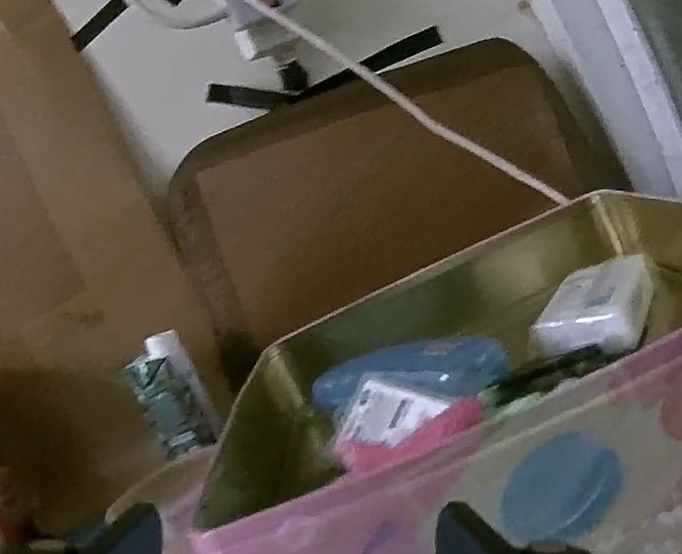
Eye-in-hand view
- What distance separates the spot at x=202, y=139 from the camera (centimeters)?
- About 59.0 centimeters
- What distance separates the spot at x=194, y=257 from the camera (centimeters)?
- About 58.7 centimeters
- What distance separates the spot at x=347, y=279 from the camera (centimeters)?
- About 57.1 centimeters
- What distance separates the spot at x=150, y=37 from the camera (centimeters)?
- About 57.7 centimeters
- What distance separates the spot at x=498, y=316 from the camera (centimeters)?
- About 52.0 centimeters
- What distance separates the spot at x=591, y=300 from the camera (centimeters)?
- About 38.8 centimeters
